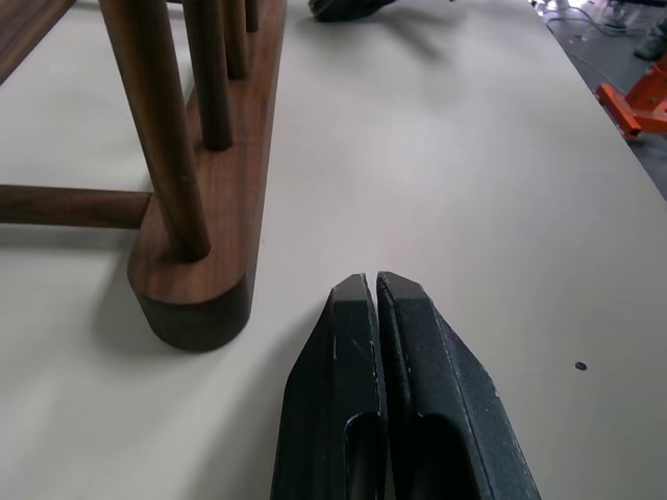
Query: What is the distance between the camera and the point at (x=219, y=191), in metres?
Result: 0.102 m.
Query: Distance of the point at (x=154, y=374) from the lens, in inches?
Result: Close to 3.6 in.
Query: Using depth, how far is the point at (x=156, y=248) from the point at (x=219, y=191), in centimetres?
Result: I get 2.2 cm.
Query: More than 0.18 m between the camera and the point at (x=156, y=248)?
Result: nope
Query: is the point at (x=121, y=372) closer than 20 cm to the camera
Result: yep
